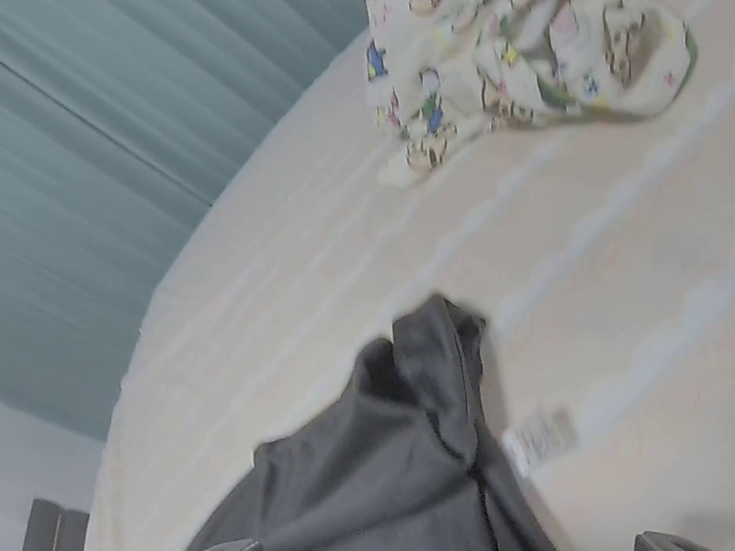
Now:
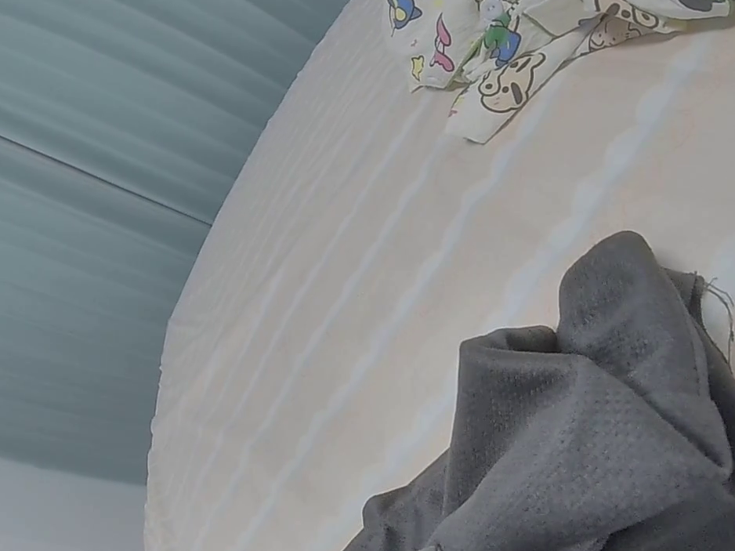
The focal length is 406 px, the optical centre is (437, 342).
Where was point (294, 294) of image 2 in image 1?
[256, 284]
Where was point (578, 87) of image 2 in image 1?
[474, 159]
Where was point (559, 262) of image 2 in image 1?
[411, 296]
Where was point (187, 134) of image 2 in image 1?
[203, 115]
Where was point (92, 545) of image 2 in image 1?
[45, 491]
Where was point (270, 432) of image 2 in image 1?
[215, 392]
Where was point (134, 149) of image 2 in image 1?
[151, 120]
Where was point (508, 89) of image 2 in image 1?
[426, 153]
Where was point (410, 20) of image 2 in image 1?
[379, 77]
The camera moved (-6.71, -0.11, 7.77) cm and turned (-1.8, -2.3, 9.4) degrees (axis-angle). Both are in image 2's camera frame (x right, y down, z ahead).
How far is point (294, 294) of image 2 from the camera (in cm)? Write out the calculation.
Same point in image 1: (256, 284)
Lens distortion: too large to triangulate
Depth ~ 41.1 cm
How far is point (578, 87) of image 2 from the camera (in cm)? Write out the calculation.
Same point in image 1: (474, 159)
Lens distortion: too large to triangulate
Depth ~ 20.8 cm
